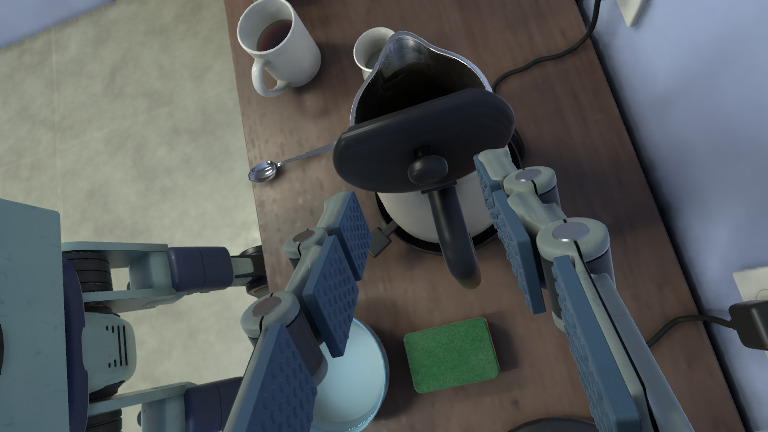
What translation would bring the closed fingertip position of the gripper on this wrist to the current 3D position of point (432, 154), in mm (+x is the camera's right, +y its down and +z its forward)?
(15, -39, 103)

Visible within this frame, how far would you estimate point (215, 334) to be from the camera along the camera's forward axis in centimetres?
153.1

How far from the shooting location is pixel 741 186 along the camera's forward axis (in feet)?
1.193

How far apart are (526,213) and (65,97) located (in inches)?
91.29

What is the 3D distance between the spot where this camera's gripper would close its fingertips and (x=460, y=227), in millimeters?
182

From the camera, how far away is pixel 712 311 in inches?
18.60

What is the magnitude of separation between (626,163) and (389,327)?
33.8cm

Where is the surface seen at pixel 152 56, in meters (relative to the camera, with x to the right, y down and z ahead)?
(-0.945, -0.651, 1.842)

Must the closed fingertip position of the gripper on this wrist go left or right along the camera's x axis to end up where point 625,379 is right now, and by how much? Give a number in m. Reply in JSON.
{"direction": "right", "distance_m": 0.023}

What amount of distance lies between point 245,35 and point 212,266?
457 mm

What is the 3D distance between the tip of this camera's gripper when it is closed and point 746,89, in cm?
30.7

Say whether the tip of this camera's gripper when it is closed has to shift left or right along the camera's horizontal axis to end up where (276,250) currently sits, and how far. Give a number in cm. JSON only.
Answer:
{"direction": "left", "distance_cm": 15.8}

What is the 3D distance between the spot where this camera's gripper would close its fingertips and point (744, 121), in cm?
31.4

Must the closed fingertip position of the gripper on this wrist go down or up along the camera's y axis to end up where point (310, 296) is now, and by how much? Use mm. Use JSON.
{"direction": "down", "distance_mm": 20}

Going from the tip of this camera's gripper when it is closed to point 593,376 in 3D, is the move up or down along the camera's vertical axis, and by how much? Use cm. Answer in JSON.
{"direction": "down", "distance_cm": 2.5}

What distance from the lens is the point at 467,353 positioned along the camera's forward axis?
0.491 m

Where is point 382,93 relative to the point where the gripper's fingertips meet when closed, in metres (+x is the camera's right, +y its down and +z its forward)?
(-0.015, -0.117, 0.256)

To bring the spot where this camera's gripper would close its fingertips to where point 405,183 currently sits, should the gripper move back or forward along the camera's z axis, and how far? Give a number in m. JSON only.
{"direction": "forward", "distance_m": 0.146}

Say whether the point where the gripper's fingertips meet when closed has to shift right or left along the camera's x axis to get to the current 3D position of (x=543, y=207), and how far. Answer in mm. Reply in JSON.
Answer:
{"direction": "right", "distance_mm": 31}

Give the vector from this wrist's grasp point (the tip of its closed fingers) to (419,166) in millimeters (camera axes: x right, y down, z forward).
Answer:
(7, -30, 91)
